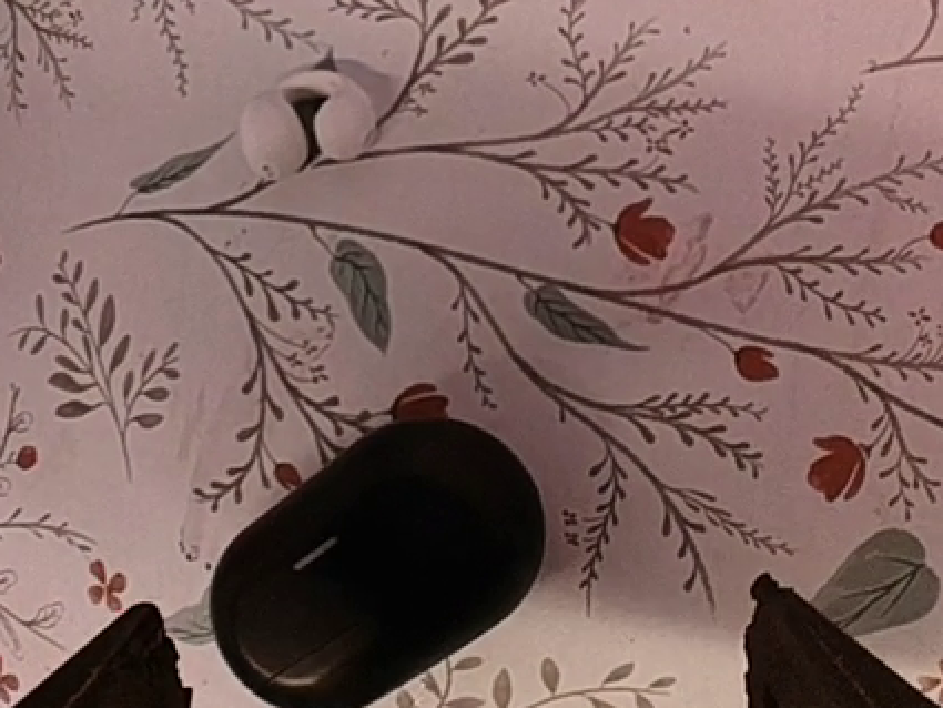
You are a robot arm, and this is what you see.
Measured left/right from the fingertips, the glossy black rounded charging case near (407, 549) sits 0.3 in left.
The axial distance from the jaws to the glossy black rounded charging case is 0.8 in.
